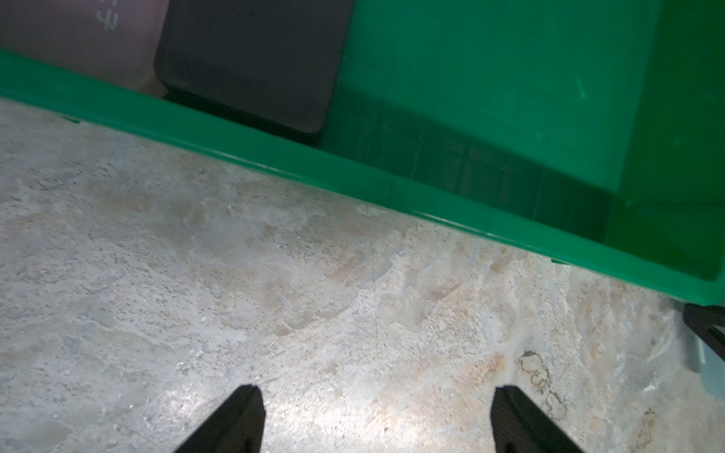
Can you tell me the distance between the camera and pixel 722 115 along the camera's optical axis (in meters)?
0.149

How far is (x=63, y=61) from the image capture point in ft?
0.390

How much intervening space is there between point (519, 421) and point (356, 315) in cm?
10.2

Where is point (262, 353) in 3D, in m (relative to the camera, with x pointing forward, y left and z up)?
(0.160, 0.051, -0.062)

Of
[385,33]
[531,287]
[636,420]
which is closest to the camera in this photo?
[385,33]

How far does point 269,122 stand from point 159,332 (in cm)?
10.9

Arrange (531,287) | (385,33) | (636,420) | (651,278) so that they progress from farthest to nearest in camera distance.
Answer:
(636,420) > (531,287) > (385,33) > (651,278)

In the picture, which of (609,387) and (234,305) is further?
(609,387)

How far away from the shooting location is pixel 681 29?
17.6cm

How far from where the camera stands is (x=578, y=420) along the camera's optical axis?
0.653ft

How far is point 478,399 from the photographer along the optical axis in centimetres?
18.4

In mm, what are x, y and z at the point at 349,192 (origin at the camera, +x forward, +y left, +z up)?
(103, 4, 11)

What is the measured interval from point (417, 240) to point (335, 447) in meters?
0.117

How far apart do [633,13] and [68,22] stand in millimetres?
302

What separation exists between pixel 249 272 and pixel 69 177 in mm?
86

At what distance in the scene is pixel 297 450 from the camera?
16.5 cm

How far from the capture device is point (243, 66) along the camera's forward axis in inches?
4.88

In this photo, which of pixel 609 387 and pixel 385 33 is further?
pixel 609 387

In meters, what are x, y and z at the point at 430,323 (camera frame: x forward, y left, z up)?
(0.176, -0.041, -0.054)

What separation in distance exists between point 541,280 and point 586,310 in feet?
0.142

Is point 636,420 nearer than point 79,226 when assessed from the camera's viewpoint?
No

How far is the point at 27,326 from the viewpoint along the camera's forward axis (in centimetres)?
14.2

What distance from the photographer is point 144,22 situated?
0.403ft
